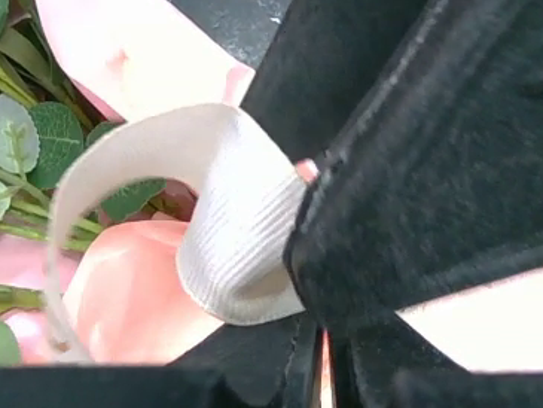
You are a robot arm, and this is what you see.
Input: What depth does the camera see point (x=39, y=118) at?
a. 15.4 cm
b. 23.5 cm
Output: b. 23.5 cm
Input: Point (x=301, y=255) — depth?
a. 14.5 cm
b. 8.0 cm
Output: b. 8.0 cm
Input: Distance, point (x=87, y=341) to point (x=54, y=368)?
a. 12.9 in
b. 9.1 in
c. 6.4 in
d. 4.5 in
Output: c. 6.4 in
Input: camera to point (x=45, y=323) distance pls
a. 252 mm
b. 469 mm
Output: a. 252 mm
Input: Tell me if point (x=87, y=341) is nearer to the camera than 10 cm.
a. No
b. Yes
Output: a. No
